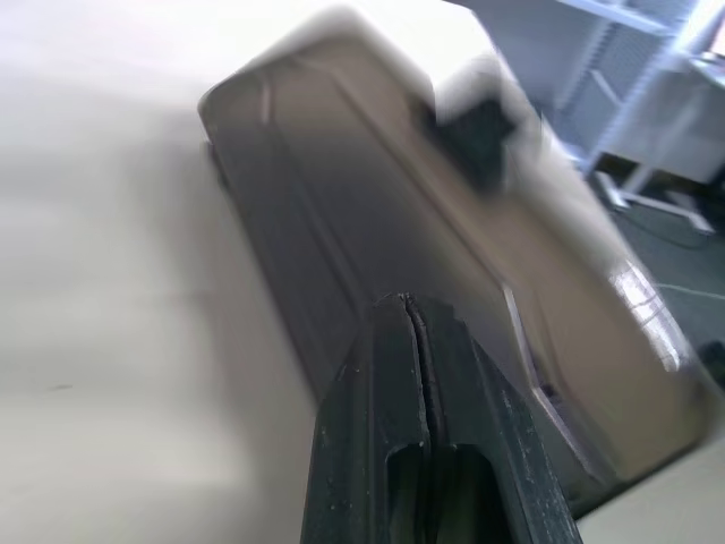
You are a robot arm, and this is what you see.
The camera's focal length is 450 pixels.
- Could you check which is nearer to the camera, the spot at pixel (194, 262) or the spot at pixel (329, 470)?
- The spot at pixel (329, 470).
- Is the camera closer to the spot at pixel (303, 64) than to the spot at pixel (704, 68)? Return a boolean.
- True
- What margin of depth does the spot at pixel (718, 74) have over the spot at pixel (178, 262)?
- 92.4 centimetres.
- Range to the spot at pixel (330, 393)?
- 7.5 centimetres.
